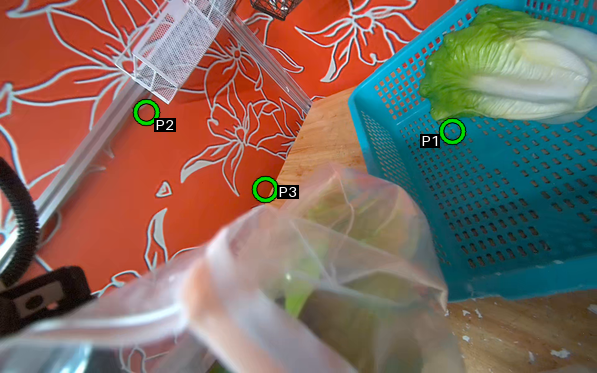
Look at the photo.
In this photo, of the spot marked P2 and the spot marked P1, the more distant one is the spot marked P2.
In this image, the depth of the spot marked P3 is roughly 0.72 metres.
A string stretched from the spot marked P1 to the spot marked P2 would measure 0.65 metres.
